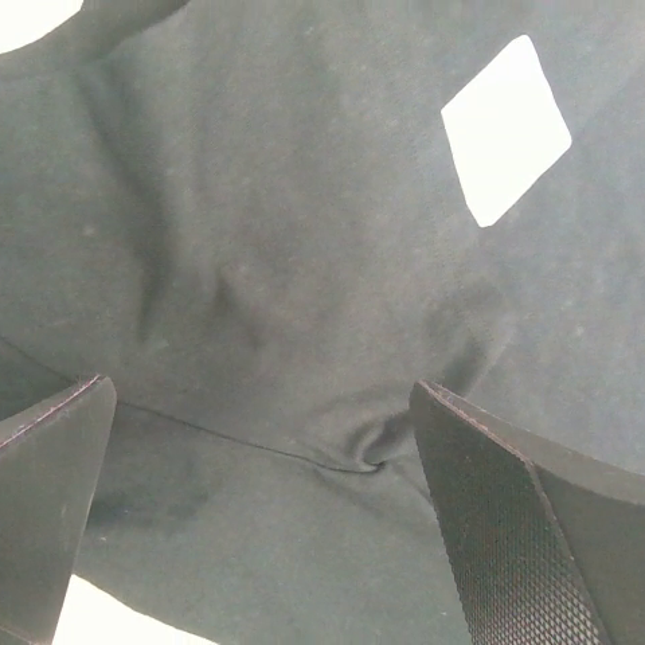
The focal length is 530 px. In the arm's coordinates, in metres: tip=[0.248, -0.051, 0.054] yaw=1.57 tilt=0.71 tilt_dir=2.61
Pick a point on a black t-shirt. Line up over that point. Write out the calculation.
Black t-shirt: at (206, 208)
Spot straight below the gripper: (215, 350)
Error right in the picture: about -0.002 m
Error up in the picture: about 0.049 m
Picture right, in the arm's axes = (cos(yaw), sin(yaw)) = (cos(1.57), sin(1.57)) = (0.001, 1.000)
Picture up, in the arm's axes = (-sin(yaw), cos(yaw)) = (-1.000, 0.001)
Move = error right * picture right + error up * picture up = -0.002 * (0.001, 1.000) + 0.049 * (-1.000, 0.001) = (-0.049, -0.002) m
New position = tip + move = (0.248, -0.051) + (-0.049, -0.002) = (0.199, -0.053) m
Distance to move = sqrt((-0.049)^2 + (-0.002)^2) = 0.049 m
Lined up before moving (within 0.02 m)? 0.049 >= 0.02, so no
